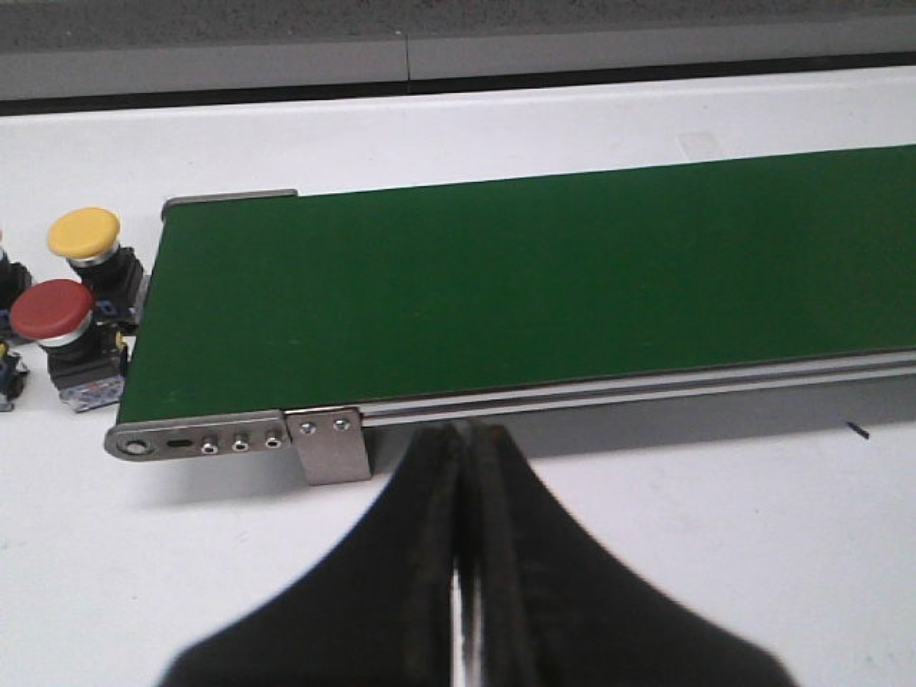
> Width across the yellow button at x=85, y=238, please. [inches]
1.5
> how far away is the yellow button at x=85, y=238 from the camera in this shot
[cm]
39.0
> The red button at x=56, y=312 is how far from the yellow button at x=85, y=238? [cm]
5.3
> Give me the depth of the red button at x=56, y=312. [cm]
35.6
